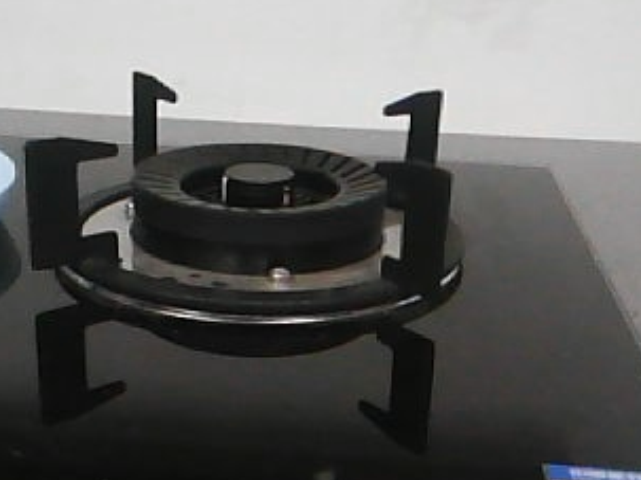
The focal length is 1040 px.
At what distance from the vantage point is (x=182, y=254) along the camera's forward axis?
0.417m

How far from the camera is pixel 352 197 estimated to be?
0.435 m

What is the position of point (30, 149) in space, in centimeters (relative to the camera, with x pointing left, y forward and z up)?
(10.7, 38.4, 3.3)

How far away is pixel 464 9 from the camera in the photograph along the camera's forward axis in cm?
69.4

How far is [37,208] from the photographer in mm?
394

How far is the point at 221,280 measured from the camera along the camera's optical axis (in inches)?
15.91

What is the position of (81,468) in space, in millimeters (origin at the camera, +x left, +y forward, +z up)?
(67, 287, -64)

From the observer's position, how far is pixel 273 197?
442 mm

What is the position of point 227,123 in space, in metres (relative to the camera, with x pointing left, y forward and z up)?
(0.065, 0.725, 0.080)

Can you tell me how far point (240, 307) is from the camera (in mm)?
383

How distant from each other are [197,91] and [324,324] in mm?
367

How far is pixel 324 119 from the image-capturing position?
2.369 ft

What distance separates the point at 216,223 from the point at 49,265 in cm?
6.8

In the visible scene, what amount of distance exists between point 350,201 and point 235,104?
0.309 m

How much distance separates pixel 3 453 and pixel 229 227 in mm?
144

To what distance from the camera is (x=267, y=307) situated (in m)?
0.383
